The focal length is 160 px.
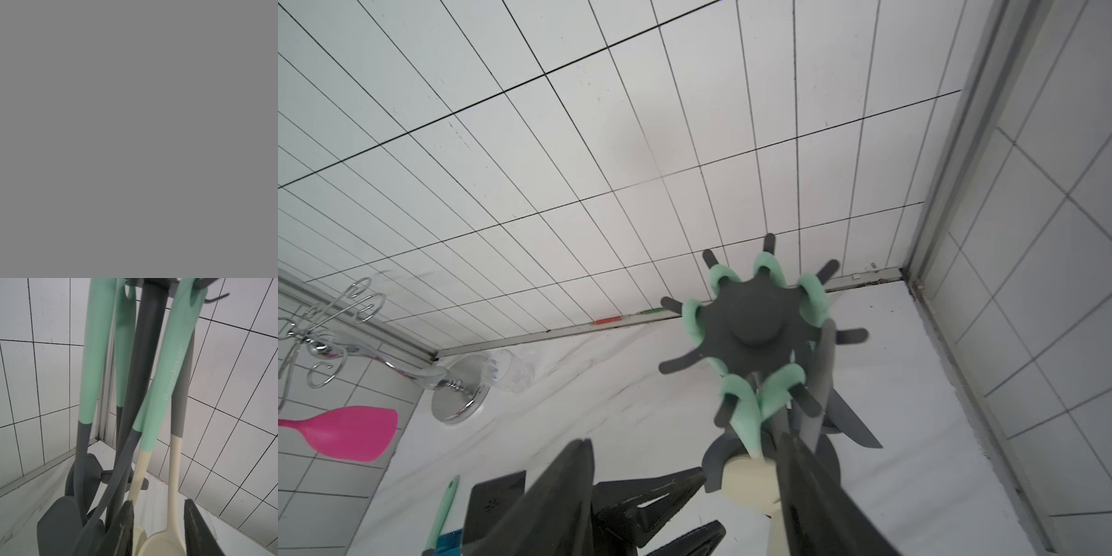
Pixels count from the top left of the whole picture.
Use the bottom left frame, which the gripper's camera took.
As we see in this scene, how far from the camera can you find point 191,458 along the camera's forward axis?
0.453 metres

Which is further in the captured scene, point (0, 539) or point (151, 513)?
point (151, 513)

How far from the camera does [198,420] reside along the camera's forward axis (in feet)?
1.331

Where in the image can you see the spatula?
[174,470]

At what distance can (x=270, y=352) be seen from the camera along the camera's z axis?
281 millimetres

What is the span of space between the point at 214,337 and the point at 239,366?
3.26 inches

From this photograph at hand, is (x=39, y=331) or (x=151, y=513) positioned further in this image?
(x=151, y=513)

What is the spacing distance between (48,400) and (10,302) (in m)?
0.198

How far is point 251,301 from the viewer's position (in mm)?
276

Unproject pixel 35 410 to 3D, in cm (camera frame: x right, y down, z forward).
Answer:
(-24.7, -1.5, 41.0)

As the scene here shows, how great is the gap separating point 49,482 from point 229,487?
0.466 meters

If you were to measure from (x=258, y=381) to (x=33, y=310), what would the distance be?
0.472 meters

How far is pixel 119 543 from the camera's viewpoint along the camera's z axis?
0.065 m

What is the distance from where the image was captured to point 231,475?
15.60 inches

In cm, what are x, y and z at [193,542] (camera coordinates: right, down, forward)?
(2.4, 5.1, 6.5)

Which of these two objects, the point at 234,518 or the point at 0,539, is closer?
the point at 0,539

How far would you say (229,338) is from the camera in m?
0.314

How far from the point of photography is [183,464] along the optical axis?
1.558ft
